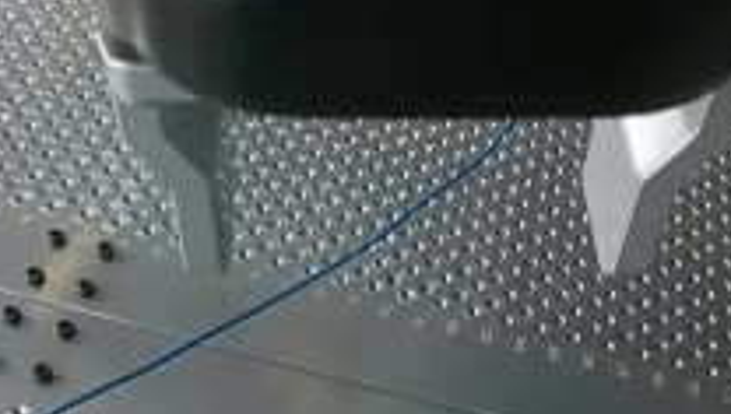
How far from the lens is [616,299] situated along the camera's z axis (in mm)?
652

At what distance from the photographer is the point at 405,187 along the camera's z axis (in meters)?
0.693

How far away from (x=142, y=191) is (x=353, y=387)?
18.6 centimetres

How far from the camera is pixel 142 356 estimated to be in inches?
22.55

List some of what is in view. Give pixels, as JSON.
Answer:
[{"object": "blue cable", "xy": [282, 296]}]

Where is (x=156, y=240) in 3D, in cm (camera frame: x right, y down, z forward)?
(-12.4, 2.0, 63.0)

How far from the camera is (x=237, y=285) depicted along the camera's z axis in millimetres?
615

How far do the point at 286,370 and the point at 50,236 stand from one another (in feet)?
0.532

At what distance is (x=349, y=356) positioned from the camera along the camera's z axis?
0.594 meters

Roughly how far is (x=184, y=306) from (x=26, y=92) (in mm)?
207

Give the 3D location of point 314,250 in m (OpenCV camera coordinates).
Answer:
(-0.031, 0.027, 0.643)

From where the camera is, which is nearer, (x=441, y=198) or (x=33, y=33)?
(x=441, y=198)

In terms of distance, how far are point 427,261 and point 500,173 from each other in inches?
3.93

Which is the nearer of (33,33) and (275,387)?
(275,387)

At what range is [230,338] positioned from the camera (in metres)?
0.590

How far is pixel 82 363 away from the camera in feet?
1.851

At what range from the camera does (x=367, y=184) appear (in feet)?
2.263

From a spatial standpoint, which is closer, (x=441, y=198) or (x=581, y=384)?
(x=581, y=384)
